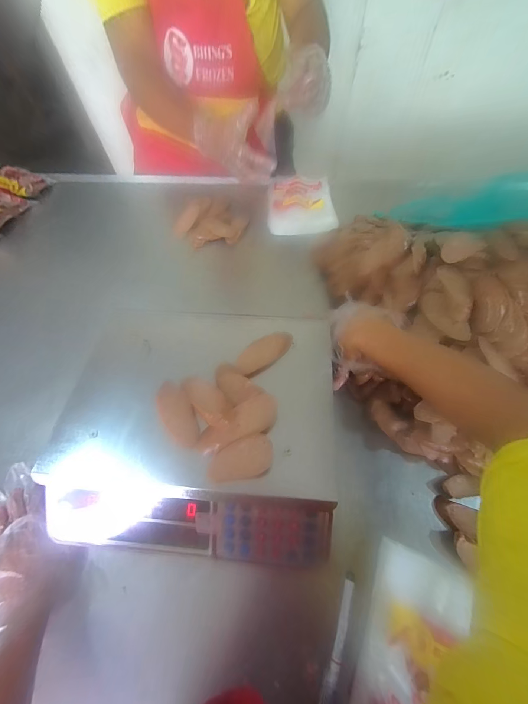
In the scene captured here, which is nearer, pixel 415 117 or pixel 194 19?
pixel 194 19

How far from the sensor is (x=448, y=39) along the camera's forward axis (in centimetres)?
120.2

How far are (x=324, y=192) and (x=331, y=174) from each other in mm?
1190

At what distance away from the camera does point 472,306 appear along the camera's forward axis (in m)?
0.380

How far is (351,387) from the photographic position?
49.2cm

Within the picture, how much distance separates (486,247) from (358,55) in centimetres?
150.5

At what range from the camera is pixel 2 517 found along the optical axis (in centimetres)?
40.9

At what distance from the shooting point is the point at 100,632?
0.354 metres

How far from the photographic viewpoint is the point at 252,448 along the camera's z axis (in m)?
0.326

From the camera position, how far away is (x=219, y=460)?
0.328 metres

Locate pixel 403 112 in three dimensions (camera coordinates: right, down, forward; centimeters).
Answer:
(70.8, -121.3, 143.6)

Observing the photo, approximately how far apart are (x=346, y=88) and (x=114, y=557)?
198.4 centimetres

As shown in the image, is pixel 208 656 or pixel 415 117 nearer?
pixel 208 656

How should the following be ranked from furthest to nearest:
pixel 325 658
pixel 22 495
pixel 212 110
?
pixel 212 110, pixel 22 495, pixel 325 658

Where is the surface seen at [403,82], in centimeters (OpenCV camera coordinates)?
(66.4, -128.4, 135.1)

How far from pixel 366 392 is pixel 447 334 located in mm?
152

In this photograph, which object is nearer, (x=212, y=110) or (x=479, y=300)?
(x=479, y=300)

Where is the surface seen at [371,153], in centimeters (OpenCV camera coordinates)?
(60.5, -112.1, 160.2)

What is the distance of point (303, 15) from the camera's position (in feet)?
2.278

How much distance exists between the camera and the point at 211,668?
341 millimetres

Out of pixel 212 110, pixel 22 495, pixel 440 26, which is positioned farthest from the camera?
pixel 440 26

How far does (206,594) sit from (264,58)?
45.69 inches

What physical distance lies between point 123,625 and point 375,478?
38.4 centimetres
